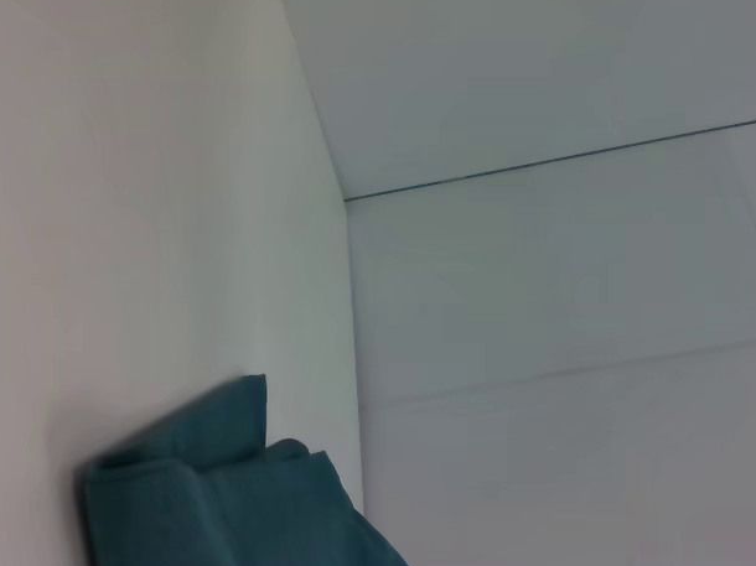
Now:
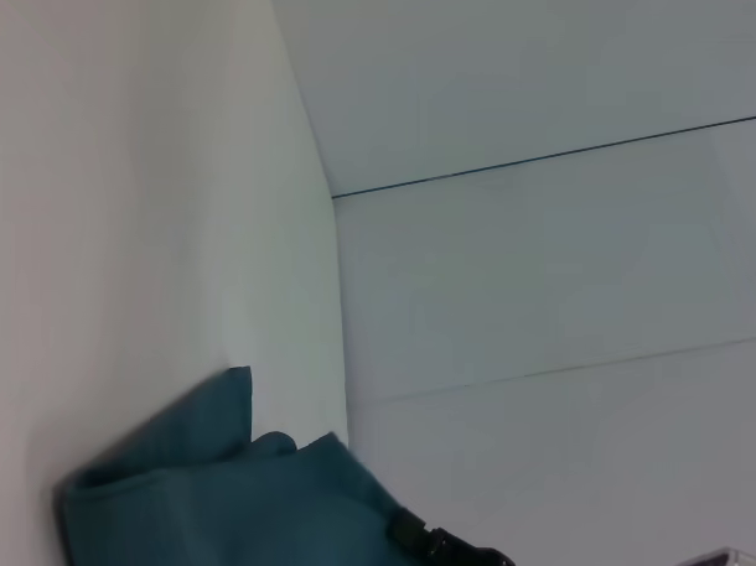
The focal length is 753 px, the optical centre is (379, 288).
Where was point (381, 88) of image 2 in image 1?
[394, 91]
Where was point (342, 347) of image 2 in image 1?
[355, 347]
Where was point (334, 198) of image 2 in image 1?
[346, 201]
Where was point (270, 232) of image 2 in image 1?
[284, 231]
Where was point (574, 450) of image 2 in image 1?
[586, 451]
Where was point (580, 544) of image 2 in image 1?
[592, 544]
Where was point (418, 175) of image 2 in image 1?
[431, 177]
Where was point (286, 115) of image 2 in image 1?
[301, 118]
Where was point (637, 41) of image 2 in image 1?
[650, 44]
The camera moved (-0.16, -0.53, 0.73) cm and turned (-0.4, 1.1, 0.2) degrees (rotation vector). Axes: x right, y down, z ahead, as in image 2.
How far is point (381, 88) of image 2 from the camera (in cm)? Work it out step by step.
In image 1: (394, 91)
Lens distortion: small
With the camera's turn undone = (394, 91) rotated by (0.4, -1.1, -0.2) degrees = (379, 85)
Parallax in y = 85 - 88 = -3 px, too small to triangulate
Depth by eye ~ 105.0 cm
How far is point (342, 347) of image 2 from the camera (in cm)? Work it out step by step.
In image 1: (355, 347)
Lens distortion: small
With the camera's turn undone = (355, 347) rotated by (0.4, -1.1, -0.2) degrees = (341, 342)
Parallax in y = 342 - 347 = -5 px, too small to triangulate
Depth by eye ~ 105.6 cm
